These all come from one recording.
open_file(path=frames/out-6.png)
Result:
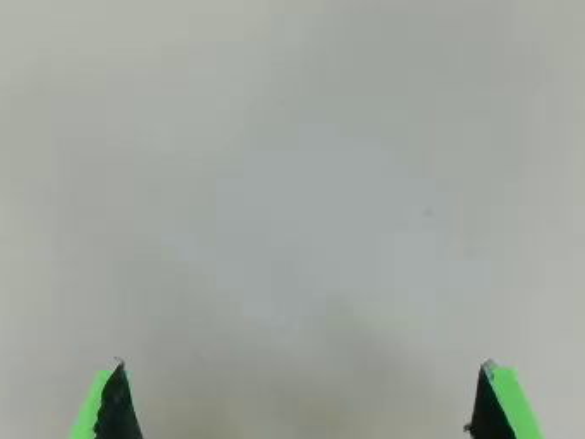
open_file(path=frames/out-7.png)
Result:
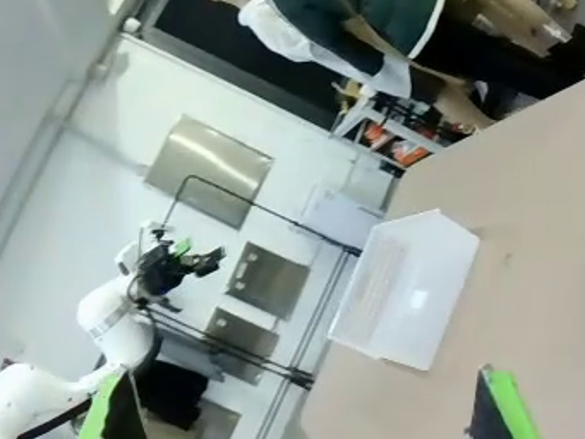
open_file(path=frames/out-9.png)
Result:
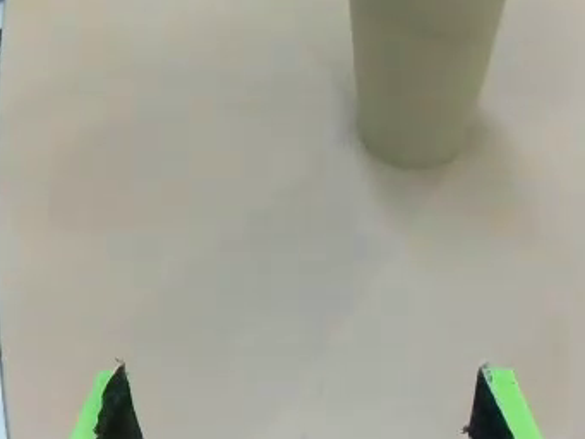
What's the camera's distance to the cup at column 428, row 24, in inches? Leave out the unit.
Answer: 10.1
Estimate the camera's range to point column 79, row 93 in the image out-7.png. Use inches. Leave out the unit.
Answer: 168.0
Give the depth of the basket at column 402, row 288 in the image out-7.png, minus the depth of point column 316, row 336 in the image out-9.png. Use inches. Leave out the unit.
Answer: 27.6
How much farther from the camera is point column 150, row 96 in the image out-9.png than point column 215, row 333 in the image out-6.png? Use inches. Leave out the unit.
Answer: 6.2
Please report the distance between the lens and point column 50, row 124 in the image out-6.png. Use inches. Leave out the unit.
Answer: 9.8
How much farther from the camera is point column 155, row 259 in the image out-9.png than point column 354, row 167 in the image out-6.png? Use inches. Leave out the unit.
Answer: 2.7
